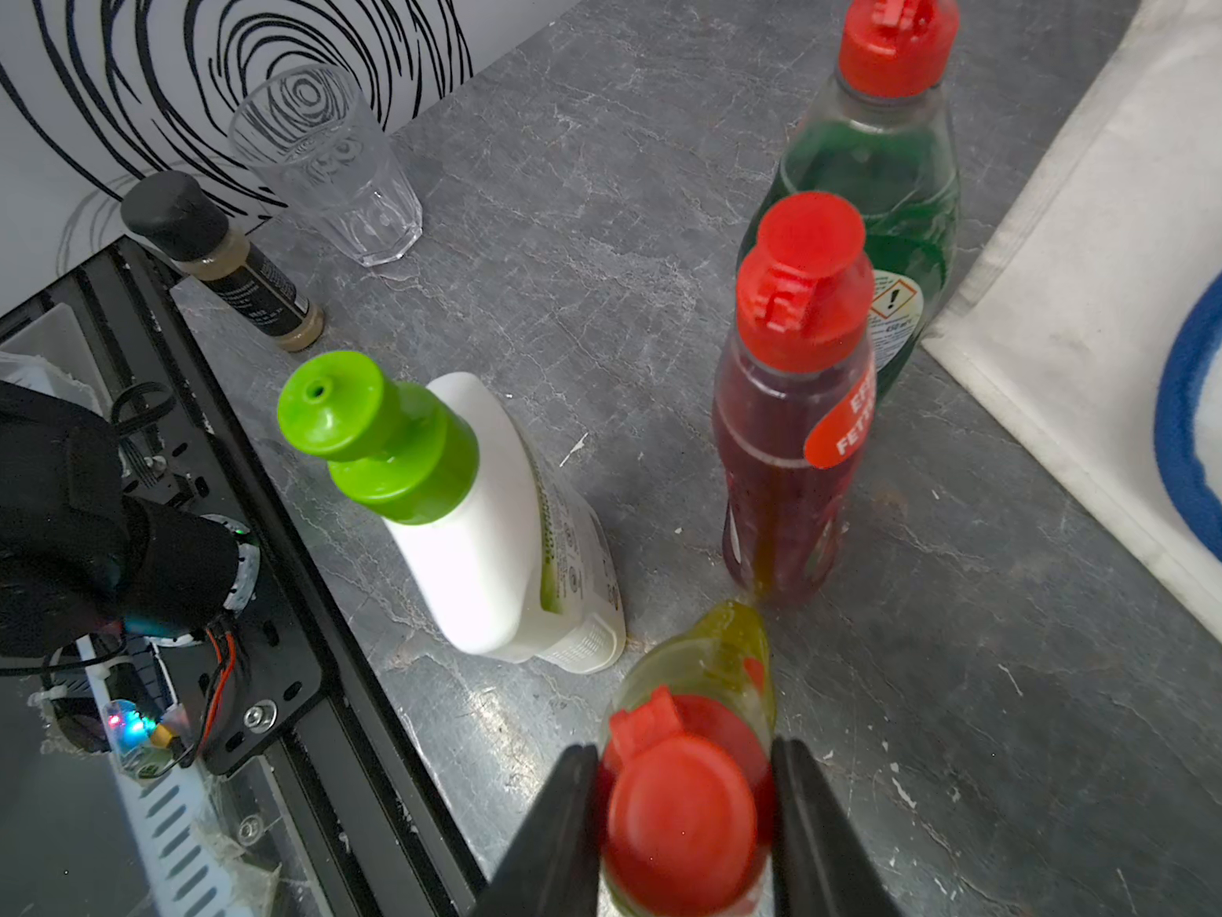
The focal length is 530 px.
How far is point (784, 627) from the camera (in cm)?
27.5
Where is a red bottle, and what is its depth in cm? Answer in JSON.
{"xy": [793, 397], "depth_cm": 12.6}
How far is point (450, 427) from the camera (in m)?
0.128
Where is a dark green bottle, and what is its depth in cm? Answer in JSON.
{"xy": [872, 148], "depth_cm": 16.1}
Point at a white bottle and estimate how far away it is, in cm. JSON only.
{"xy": [501, 541], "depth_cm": 14.6}
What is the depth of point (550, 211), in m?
0.394
